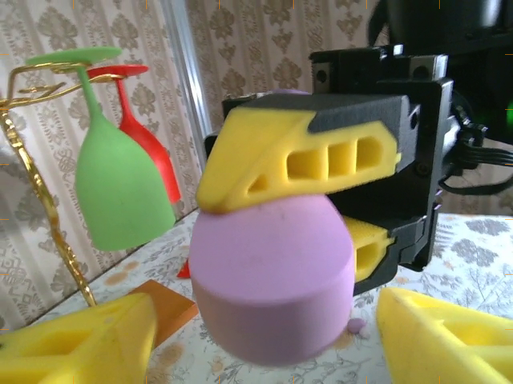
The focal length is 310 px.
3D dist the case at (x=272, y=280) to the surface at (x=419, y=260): 11 cm
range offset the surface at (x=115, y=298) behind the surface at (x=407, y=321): 44 cm
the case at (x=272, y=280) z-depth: 6 cm
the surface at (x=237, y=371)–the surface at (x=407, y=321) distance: 33 cm
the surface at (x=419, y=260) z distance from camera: 15 cm
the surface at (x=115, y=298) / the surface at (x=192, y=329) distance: 18 cm
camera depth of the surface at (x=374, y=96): 10 cm
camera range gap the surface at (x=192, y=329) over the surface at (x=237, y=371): 7 cm
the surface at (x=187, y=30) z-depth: 75 cm
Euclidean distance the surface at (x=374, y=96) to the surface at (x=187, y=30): 77 cm
